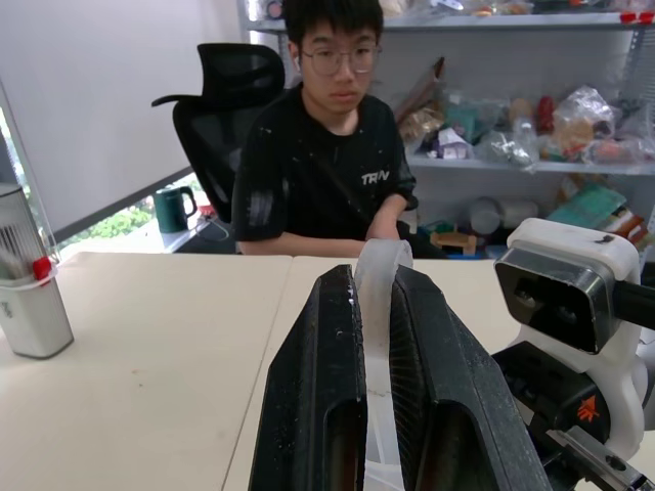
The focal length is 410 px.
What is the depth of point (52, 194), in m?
0.855
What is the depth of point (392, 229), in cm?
93.5
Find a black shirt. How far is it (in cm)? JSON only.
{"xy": [310, 181], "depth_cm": 89.4}
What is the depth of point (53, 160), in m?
0.853
